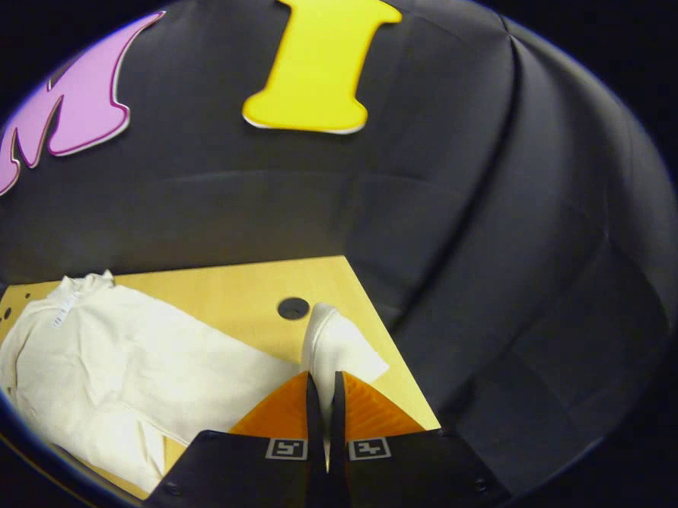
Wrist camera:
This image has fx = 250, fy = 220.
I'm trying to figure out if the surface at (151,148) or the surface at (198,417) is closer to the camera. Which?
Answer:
surface at (198,417)
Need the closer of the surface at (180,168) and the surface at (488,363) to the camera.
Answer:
surface at (180,168)
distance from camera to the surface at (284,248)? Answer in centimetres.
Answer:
49.4
